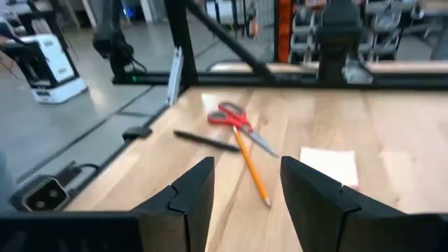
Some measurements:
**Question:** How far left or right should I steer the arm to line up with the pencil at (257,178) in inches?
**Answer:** 1.3 inches right

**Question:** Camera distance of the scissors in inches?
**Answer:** About 17.9 inches

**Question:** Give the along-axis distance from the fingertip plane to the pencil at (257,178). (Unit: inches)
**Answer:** About 6.8 inches

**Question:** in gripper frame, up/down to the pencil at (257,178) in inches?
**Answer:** 4.7 inches down

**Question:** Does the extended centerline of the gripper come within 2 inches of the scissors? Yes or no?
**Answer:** No

